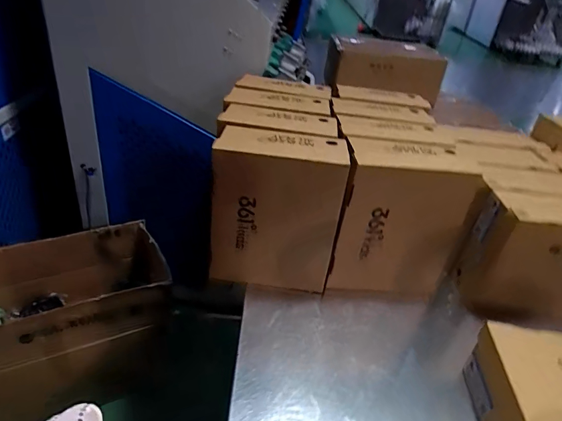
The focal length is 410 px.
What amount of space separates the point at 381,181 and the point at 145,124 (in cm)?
78.5

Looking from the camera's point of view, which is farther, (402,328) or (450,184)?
(402,328)

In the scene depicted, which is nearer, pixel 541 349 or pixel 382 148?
pixel 541 349

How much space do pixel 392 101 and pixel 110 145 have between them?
0.921 m

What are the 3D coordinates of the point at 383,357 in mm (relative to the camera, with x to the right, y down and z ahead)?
(194, 279, 778)

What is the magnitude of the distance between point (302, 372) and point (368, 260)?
26.9 cm

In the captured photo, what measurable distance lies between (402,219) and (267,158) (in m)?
0.300

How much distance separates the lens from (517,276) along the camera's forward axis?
2.615 feet

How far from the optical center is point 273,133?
794 mm

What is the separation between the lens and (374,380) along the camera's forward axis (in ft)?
2.410

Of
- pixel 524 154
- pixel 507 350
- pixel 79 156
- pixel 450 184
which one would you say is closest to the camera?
pixel 507 350

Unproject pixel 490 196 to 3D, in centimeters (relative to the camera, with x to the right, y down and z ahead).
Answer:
(44.6, -3.0, 87.2)

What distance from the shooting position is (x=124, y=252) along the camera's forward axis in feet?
4.739

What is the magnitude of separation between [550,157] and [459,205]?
0.483 meters

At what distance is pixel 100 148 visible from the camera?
4.605ft

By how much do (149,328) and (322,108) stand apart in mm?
831

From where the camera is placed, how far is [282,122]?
872 mm

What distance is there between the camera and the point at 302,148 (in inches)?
30.23

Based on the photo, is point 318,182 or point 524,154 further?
point 524,154

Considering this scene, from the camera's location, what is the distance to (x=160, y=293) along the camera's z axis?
1.187 metres

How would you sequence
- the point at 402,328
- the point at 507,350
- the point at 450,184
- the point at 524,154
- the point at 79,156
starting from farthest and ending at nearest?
the point at 79,156 > the point at 524,154 > the point at 402,328 > the point at 450,184 > the point at 507,350

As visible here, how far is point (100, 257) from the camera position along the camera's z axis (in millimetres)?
1404

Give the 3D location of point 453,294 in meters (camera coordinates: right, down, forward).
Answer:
(0.380, 0.186, 0.904)
